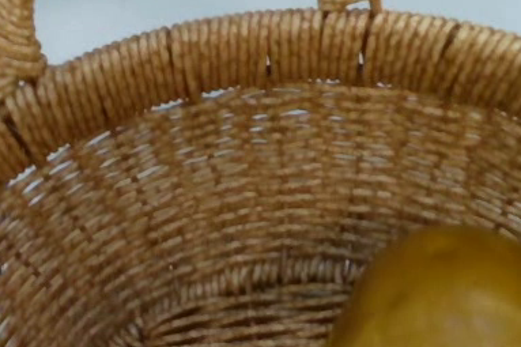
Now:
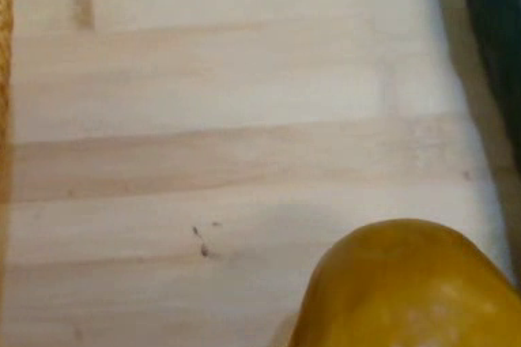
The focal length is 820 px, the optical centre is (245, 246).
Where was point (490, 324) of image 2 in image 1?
moved
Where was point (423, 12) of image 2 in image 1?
out of view
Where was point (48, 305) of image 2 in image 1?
out of view
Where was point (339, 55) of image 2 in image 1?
out of view
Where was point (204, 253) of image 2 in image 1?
out of view
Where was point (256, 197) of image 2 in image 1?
out of view
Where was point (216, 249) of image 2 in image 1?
out of view
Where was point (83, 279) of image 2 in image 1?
out of view
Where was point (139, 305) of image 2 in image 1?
out of view
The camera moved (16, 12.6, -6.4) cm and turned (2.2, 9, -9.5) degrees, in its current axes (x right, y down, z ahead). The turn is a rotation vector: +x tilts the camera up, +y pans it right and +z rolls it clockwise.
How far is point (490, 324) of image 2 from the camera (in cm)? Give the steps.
Same point in image 1: it moved, so can't triangulate
Depth by eye ≈ 15.8 cm
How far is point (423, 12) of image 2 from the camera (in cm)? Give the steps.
Same point in image 1: out of view, so can't triangulate
Depth by eye ≈ 32.3 cm
